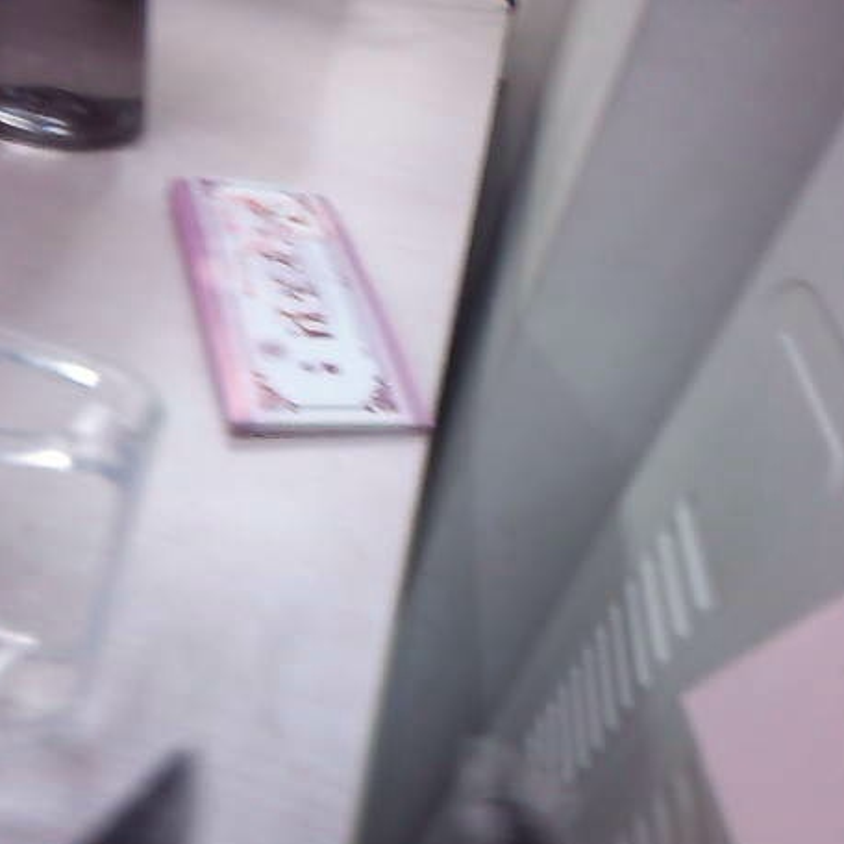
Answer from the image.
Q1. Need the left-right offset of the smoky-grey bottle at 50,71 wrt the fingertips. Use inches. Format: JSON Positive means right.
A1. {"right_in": -4.8}

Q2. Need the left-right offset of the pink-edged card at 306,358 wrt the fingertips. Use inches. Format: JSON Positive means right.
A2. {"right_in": -1.0}

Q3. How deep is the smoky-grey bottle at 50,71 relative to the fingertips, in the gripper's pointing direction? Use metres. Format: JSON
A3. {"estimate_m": 0.263}

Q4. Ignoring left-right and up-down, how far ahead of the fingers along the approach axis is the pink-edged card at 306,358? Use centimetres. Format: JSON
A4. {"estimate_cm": 17.0}

